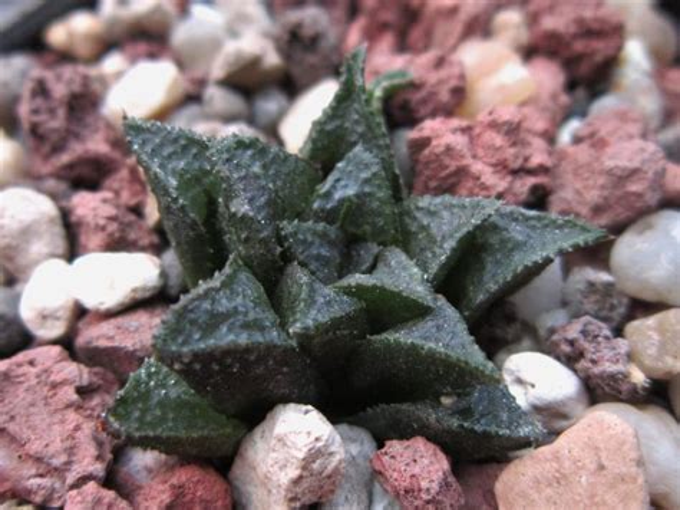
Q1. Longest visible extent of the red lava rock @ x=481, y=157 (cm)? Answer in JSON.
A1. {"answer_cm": 1.5}

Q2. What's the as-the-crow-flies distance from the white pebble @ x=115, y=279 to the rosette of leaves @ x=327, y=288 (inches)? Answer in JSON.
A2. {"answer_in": 0.9}

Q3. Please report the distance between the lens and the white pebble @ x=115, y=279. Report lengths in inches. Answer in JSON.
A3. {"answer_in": 4.3}

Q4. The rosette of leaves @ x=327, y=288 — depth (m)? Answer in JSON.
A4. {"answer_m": 0.099}

